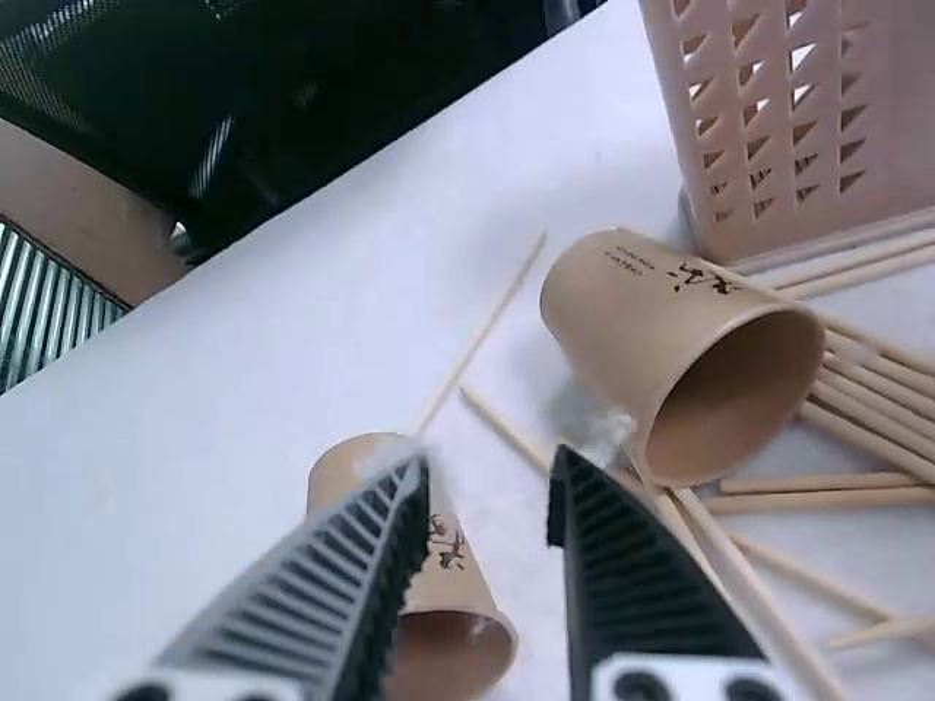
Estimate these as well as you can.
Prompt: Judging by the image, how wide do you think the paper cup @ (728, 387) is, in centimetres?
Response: About 6.3 centimetres.

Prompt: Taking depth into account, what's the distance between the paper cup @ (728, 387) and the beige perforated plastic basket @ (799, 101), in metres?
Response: About 0.101 metres.

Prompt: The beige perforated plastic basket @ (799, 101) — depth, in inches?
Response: About 8.9 inches.

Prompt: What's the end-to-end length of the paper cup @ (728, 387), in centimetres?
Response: About 9.7 centimetres.

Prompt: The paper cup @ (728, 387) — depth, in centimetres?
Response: About 23.8 centimetres.

